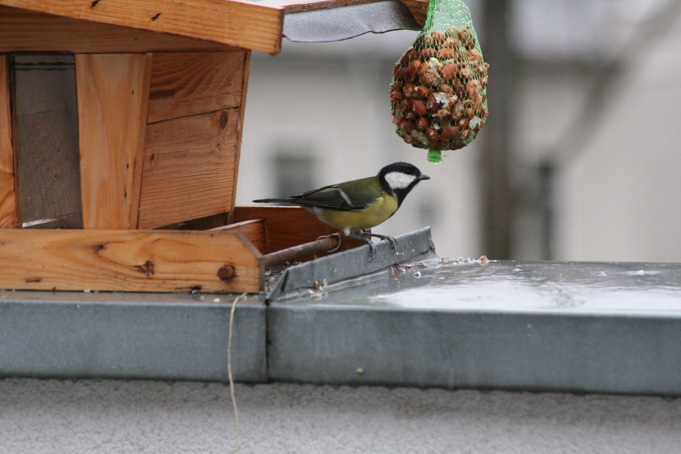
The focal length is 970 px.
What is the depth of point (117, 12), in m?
0.531
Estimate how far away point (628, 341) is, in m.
0.510
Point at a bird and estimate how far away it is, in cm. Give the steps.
Location: (359, 201)
Edges: (255, 201), (429, 178)
Size in pixels = √((429 − 255)² + (201 − 178)²) = 176 px
Physical size ≈ 13.5 cm
Distance from the camera = focal length × physical size / size in pixels = 970 × 13.5 / 176 = 74.4 cm
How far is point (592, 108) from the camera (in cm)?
89.4
